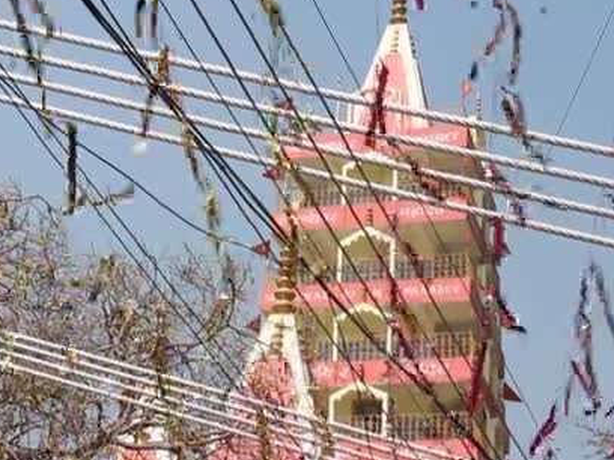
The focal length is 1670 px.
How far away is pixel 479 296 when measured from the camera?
25.8 m

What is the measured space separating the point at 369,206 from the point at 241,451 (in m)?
7.96

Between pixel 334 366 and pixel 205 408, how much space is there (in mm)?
15875

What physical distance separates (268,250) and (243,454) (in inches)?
257

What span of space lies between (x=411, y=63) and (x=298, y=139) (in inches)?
922

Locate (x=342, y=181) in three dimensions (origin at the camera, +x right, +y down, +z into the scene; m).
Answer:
(0.14, -0.19, 6.56)

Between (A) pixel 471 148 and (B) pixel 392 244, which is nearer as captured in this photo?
(A) pixel 471 148

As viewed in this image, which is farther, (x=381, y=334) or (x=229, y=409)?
(x=381, y=334)

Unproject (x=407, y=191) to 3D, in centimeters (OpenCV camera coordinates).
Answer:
(40, -15, 665)

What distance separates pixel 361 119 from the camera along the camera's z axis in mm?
8097

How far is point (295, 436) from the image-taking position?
963cm

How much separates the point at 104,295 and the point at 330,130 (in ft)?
26.9

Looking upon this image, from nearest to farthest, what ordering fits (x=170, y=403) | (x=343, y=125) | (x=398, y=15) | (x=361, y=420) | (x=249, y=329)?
(x=343, y=125) → (x=170, y=403) → (x=249, y=329) → (x=361, y=420) → (x=398, y=15)

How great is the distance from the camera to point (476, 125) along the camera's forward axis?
5853mm

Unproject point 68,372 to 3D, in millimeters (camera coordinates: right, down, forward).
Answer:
(-1243, 741, 8679)

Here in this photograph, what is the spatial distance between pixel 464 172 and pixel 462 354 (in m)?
17.0

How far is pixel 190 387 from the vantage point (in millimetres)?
8542

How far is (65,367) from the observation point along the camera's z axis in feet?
27.7

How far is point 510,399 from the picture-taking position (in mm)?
21323

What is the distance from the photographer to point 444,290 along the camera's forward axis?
2615 centimetres

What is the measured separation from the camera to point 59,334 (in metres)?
13.7

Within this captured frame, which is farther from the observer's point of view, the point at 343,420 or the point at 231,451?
the point at 343,420

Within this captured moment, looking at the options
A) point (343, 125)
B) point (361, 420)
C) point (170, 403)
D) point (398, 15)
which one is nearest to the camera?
point (343, 125)
